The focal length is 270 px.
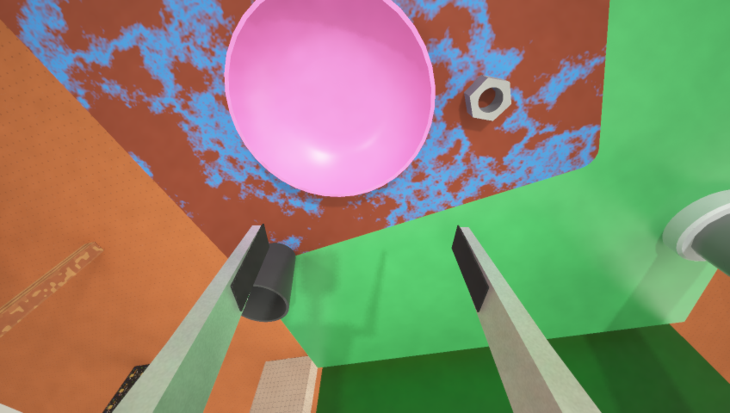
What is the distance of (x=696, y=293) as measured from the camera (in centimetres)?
38.3

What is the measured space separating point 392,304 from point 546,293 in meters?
0.224

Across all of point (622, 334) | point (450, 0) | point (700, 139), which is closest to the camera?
point (450, 0)

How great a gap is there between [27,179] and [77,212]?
0.746 ft

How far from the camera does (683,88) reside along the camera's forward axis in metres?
0.235

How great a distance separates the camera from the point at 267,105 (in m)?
0.234

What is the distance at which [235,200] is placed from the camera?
30.7 cm

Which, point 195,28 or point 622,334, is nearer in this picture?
point 195,28

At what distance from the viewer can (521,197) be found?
299mm

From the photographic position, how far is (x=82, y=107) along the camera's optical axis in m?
1.081

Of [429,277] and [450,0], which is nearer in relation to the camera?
[450,0]

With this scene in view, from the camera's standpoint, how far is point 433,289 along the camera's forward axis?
38.9cm

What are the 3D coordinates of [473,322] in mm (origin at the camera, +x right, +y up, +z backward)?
(175, -187, -431)

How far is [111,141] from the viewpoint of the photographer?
1.159 metres

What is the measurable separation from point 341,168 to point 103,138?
4.719ft

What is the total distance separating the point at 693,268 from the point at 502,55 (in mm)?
407

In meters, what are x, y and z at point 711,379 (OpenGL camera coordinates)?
(0.510, -0.254, -0.394)
